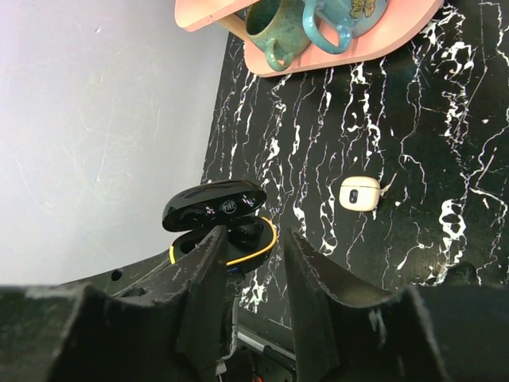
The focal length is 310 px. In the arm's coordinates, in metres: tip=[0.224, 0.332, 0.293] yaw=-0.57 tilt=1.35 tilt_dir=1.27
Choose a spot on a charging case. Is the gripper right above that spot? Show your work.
Charging case: at (227, 203)
Where the gripper would land: (265, 237)
Offset right in the picture ≈ -0.007 m
Offset up in the picture ≈ 0.015 m
Picture right, in the arm's axes = (cos(yaw), sin(yaw)) = (cos(-0.57), sin(-0.57)) = (0.842, -0.540)
Picture up, in the arm's axes = (-sin(yaw), cos(yaw)) = (0.540, 0.842)
Move = offset right * picture right + offset up * picture up = -0.007 * (0.842, -0.540) + 0.015 * (0.540, 0.842) = (0.002, 0.016) m
Target = tip + move = (0.224, 0.332) + (0.002, 0.016) = (0.226, 0.348) m
Distance to move = sqrt(0.002^2 + 0.016^2) = 0.016 m
Lined up (within 0.02 m)? 0.016 < 0.02, so yes
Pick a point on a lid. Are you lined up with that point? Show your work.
Lid: at (211, 204)
Where the gripper would land: (265, 237)
Offset right in the picture ≈ -0.011 m
Offset up in the picture ≈ 0.014 m
Picture right, in the arm's axes = (cos(yaw), sin(yaw)) = (cos(-0.57), sin(-0.57)) = (0.842, -0.540)
Picture up, in the arm's axes = (-sin(yaw), cos(yaw)) = (0.540, 0.842)
Move = offset right * picture right + offset up * picture up = -0.011 * (0.842, -0.540) + 0.014 * (0.540, 0.842) = (-0.002, 0.018) m
Target = tip + move = (0.224, 0.332) + (-0.002, 0.018) = (0.222, 0.350) m
Distance to move = sqrt((-0.002)^2 + 0.018^2) = 0.018 m
Lined up (within 0.02 m)? 0.018 < 0.02, so yes
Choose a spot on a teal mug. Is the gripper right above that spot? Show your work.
Teal mug: at (274, 28)
Where the gripper would land: (265, 237)
Offset right in the picture ≈ -0.136 m (measured parallel to the ground, though from here the point appears right of the landing spot)
Offset up in the picture ≈ 0.357 m
Picture right, in the arm's axes = (cos(yaw), sin(yaw)) = (cos(-0.57), sin(-0.57)) = (0.842, -0.540)
Picture up, in the arm's axes = (-sin(yaw), cos(yaw)) = (0.540, 0.842)
Move = offset right * picture right + offset up * picture up = -0.136 * (0.842, -0.540) + 0.357 * (0.540, 0.842) = (0.078, 0.374) m
Target = tip + move = (0.224, 0.332) + (0.078, 0.374) = (0.302, 0.706) m
Distance to move = sqrt(0.078^2 + 0.374^2) = 0.382 m
Lined up (within 0.02 m)? 0.382 >= 0.02, so no
